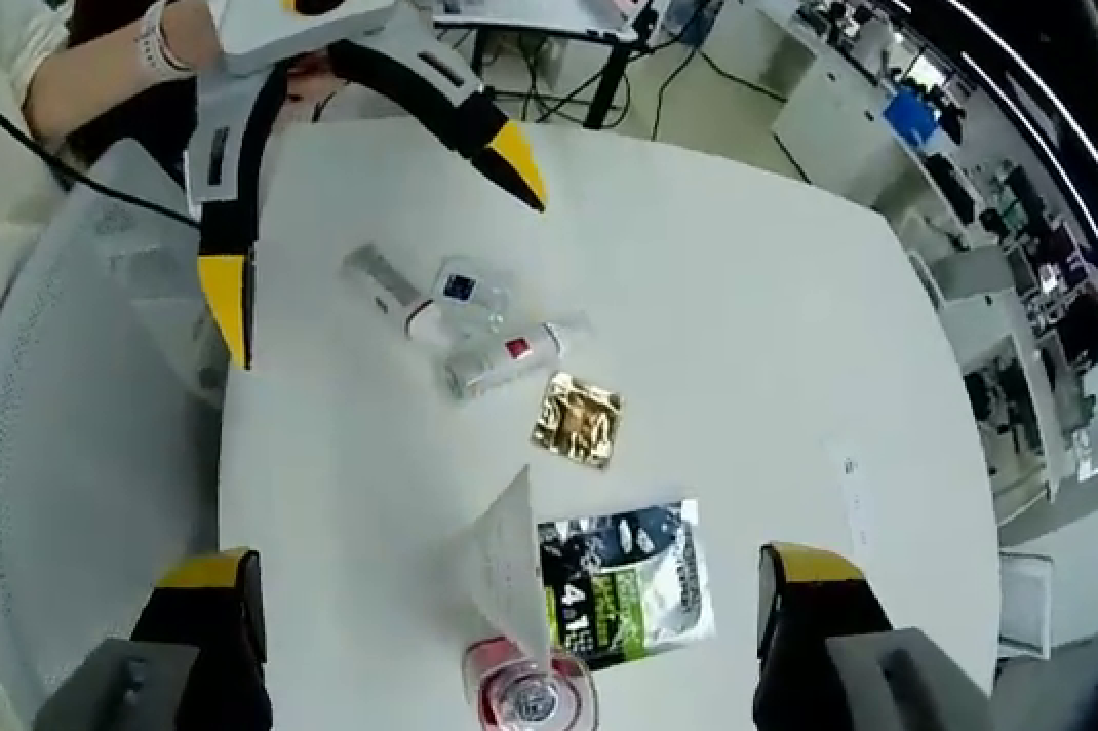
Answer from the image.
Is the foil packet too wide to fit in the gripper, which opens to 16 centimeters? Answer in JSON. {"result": false}
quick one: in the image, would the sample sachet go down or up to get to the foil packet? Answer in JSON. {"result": "up"}
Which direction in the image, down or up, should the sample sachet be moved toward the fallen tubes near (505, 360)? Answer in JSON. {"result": "up"}
